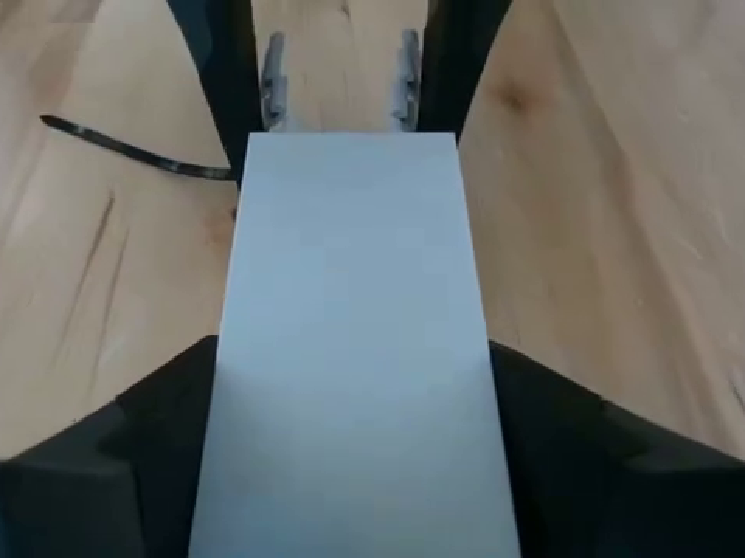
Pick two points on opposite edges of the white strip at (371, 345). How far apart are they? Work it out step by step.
True size ≈ 4.8 cm
Opposite edges: (219, 345), (486, 345)
Size in pixels = 486 - 219 = 267 px
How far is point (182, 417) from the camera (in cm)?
7.9
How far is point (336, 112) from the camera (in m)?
0.21
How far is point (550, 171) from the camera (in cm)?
18.3
